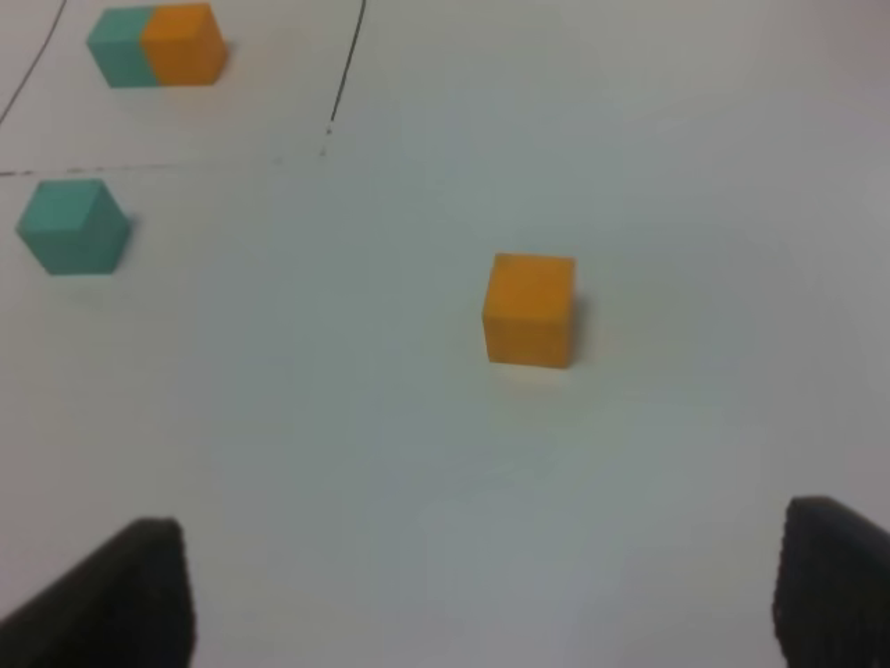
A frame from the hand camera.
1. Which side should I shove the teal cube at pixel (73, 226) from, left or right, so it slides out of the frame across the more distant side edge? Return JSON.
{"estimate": "left"}
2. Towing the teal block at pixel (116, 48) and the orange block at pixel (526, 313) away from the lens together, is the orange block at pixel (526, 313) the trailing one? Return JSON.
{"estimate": "yes"}
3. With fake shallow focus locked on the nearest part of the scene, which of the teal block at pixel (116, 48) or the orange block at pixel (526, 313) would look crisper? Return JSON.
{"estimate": "the orange block"}
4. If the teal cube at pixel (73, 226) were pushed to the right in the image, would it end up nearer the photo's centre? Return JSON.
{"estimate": "yes"}
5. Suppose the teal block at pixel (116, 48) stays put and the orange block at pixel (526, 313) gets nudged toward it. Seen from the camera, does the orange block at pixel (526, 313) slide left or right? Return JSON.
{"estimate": "left"}
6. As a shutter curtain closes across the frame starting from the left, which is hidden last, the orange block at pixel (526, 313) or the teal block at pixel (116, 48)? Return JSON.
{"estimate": "the orange block"}
